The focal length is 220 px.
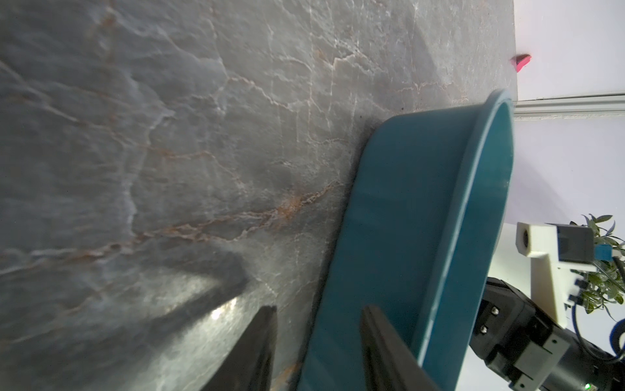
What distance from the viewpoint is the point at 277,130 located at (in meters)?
0.100

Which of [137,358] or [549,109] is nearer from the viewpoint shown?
[137,358]

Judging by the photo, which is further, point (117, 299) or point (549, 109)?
point (549, 109)

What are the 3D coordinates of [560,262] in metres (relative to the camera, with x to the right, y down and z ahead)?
(0.215, 0.057, 0.192)

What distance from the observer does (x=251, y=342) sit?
7.3cm

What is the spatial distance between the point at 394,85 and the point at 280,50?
0.099 m

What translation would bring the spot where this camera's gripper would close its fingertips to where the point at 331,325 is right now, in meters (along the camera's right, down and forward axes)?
(0.009, 0.020, 0.029)

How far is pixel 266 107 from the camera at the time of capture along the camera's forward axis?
0.309 feet

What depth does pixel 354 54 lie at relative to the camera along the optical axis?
0.125m

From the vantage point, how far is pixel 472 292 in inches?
7.76

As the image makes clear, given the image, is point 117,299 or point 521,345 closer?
point 117,299

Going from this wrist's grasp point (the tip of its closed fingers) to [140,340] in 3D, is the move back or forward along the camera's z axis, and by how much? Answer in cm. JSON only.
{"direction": "back", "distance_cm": 1.7}

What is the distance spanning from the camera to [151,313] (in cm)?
7.9

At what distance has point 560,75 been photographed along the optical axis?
50.9 cm

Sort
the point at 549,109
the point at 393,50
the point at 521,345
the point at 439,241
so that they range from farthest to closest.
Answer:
the point at 549,109
the point at 521,345
the point at 393,50
the point at 439,241

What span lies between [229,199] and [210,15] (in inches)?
2.40

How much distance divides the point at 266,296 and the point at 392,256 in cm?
6.6

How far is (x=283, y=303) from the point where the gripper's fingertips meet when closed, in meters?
0.033

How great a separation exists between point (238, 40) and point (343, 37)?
6.1 cm

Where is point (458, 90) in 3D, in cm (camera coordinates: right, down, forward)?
(16.5, -11.1, 25.3)

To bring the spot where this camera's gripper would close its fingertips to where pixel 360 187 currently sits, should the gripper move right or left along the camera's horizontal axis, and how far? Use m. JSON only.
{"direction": "right", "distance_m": 0.027}

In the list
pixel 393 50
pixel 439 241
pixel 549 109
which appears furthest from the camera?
pixel 549 109

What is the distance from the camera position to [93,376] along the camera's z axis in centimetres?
7.1

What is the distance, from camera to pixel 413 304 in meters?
0.089

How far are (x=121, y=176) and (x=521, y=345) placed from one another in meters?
0.295

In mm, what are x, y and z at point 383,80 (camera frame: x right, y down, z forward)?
(47, -71, 149)

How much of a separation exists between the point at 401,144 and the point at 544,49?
0.603 m
